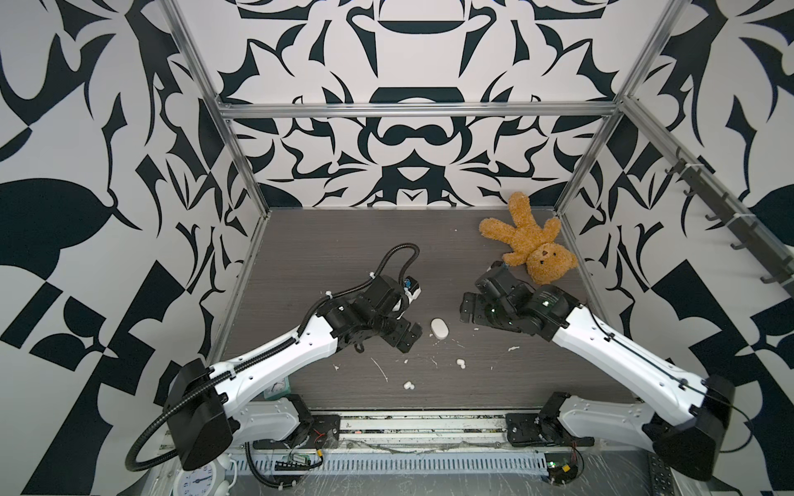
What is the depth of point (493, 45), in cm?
83.5
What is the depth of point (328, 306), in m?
0.55
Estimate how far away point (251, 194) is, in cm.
119.0
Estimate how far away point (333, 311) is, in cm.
54.8
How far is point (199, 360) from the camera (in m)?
0.43
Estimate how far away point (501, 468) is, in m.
0.71
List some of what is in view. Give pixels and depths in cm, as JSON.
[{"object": "white slotted cable duct", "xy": [493, 462], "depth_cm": 72.3}, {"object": "aluminium mounting rail", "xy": [386, 429], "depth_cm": 76.5}]
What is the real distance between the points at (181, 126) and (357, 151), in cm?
50.6
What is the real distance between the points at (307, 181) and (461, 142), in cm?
58.0
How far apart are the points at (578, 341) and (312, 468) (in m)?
0.64
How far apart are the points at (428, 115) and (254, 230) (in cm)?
79.0
